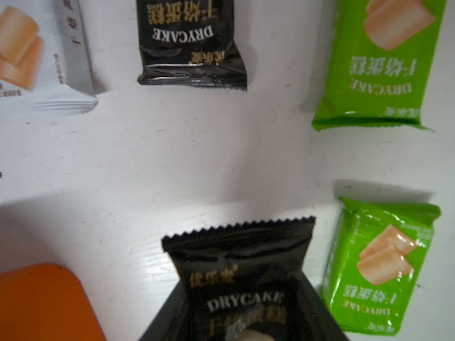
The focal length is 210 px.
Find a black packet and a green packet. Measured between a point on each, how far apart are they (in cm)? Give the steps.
Black packet: at (188, 51), depth ≈ 9.7 cm
Green packet: at (390, 3), depth ≈ 9.0 cm
Gap in the image plane ≈ 8.9 cm
Depth gap = 9.7 - 9.0 = 0.7 cm
Straight-line distance = √(gap in the image plane² + depth gap²) = √(8.9² + 0.7²) = 8.9 cm
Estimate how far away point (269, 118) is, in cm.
11.5
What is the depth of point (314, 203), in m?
0.123
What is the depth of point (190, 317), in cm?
6.9
